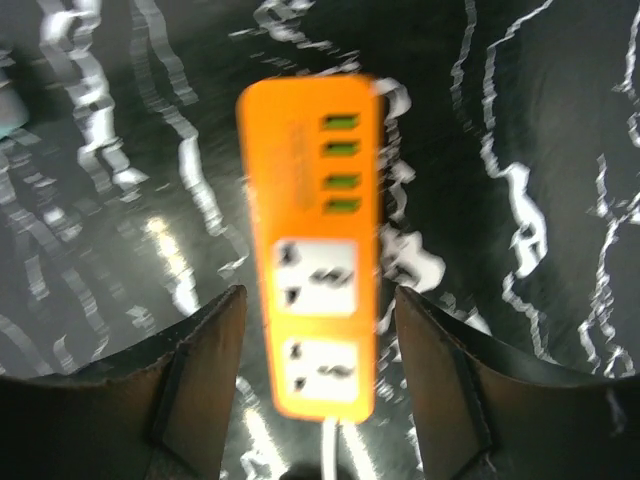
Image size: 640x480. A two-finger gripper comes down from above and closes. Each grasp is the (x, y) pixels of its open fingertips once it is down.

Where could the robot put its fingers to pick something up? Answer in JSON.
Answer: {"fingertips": [[254, 253], [404, 259]]}

